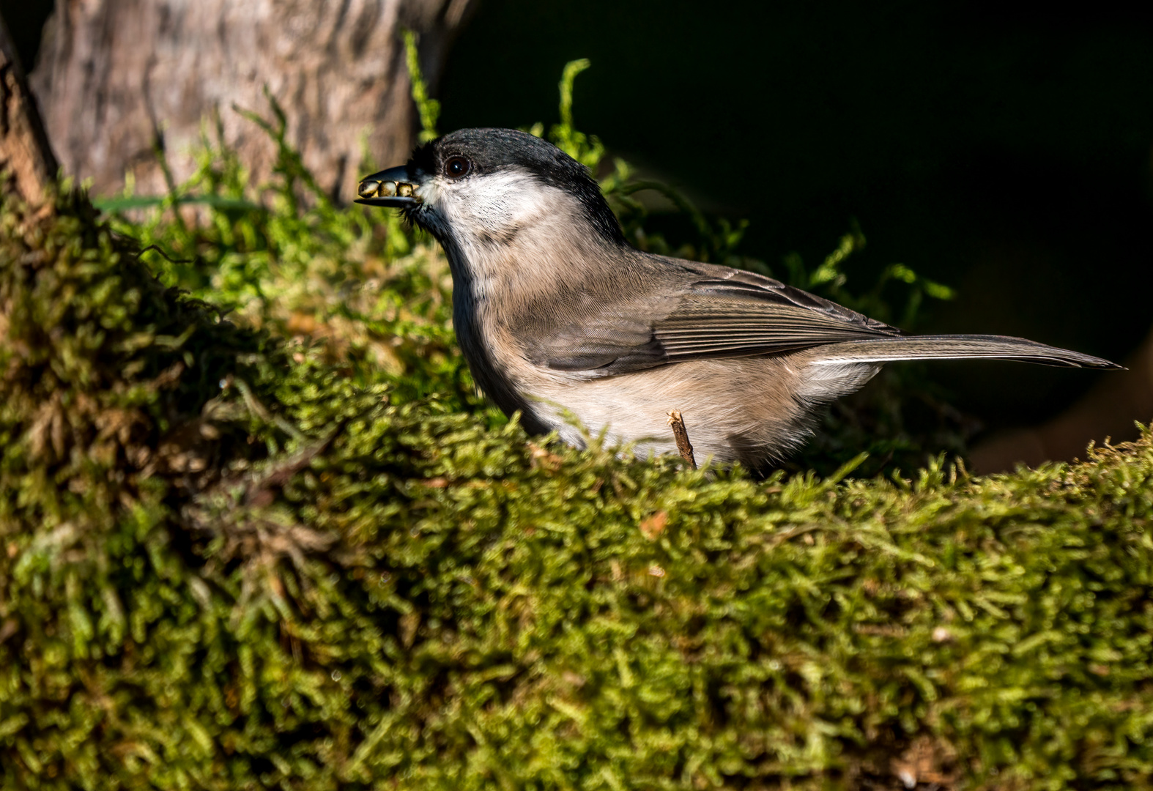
the small bird seen at (634, 314) end-to-end length: 12.0 cm
the small bird seen at (634, 314) distance to camera: 17.4 cm
